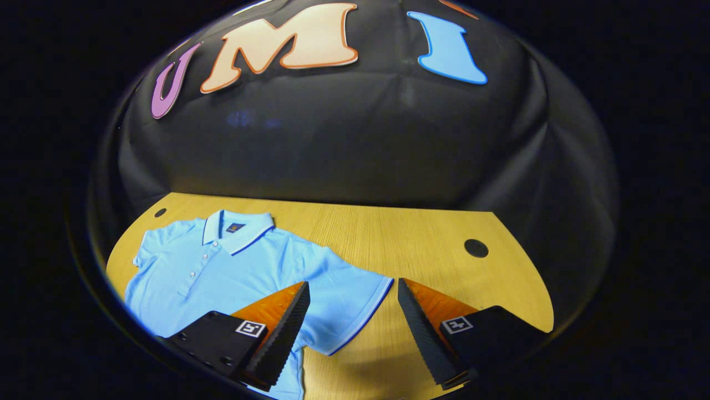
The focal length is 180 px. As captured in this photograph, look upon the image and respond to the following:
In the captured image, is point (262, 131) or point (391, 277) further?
point (262, 131)

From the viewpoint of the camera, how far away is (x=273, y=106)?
279 millimetres

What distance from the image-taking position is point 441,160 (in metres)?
0.351

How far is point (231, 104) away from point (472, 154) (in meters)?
0.569

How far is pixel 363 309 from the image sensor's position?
191mm

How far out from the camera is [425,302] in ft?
0.319

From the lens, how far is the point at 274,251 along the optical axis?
0.893ft

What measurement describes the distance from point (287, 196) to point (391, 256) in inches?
11.56

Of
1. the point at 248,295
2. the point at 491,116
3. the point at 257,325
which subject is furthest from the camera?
the point at 491,116

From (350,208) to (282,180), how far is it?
0.576 feet

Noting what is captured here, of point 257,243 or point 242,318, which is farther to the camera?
point 257,243

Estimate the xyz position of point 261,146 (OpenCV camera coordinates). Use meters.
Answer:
(-0.207, -0.144, 0.332)

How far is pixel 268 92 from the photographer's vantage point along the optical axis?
25.8 centimetres

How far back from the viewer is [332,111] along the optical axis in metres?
0.294

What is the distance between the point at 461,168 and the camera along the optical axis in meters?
0.359

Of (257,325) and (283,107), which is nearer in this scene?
(257,325)

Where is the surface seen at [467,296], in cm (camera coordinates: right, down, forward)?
(17.1, 16.0, 19.6)

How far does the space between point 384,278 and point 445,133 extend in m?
0.335

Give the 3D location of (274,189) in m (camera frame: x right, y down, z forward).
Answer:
(-0.200, -0.042, 0.403)

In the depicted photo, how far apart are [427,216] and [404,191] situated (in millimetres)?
85

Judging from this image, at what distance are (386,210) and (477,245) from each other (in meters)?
0.224

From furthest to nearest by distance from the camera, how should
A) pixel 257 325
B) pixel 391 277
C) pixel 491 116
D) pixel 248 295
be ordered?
pixel 491 116 > pixel 391 277 > pixel 248 295 > pixel 257 325

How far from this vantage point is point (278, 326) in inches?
2.66
